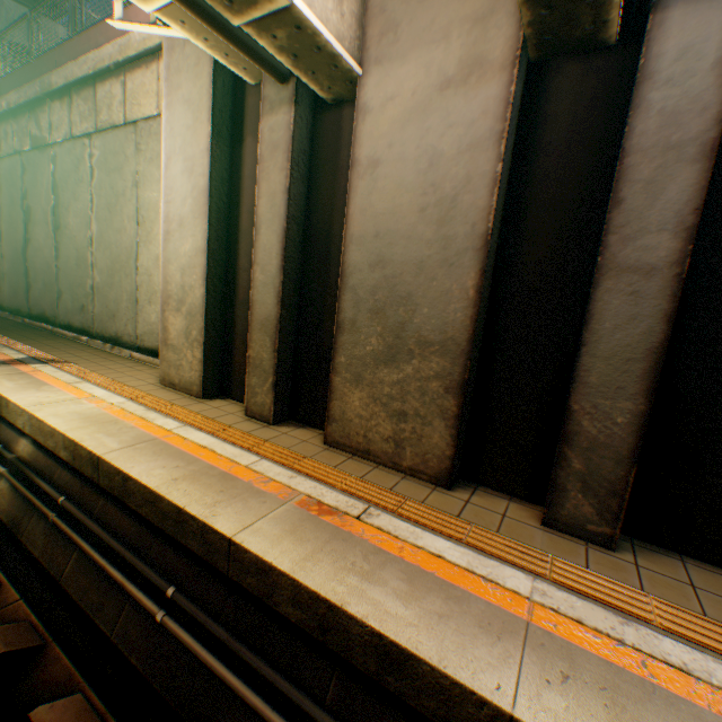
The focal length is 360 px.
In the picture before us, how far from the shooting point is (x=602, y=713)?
177 centimetres

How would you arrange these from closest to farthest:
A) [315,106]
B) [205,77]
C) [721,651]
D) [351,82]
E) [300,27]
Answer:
[721,651] < [300,27] < [351,82] < [315,106] < [205,77]

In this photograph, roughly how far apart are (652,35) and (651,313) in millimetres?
1996

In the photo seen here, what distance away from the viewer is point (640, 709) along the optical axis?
1.81m

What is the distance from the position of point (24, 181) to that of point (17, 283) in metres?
3.13

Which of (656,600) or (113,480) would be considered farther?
(113,480)

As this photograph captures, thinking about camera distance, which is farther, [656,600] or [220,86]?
[220,86]

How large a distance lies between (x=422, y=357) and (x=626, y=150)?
2320 millimetres

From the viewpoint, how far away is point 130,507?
11.8ft

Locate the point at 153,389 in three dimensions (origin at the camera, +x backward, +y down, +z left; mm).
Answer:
(-5973, 476, 3425)

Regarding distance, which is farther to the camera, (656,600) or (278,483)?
(278,483)

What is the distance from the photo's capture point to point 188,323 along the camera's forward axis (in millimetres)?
5734

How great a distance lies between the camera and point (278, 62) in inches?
162

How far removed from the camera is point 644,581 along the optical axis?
271cm

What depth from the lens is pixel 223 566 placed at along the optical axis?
280 cm

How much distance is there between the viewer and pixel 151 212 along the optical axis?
7.39 meters

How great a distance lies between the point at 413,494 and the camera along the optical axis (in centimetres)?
359

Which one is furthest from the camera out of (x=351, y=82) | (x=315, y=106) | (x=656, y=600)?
(x=315, y=106)

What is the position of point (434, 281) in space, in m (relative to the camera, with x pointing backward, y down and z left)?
(-3.63, -0.80, -0.74)

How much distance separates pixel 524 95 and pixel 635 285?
2084 millimetres

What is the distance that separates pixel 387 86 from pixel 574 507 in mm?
4419

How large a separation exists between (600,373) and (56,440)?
5.76 meters

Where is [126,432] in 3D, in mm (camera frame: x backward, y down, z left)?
(-4297, 853, 2786)
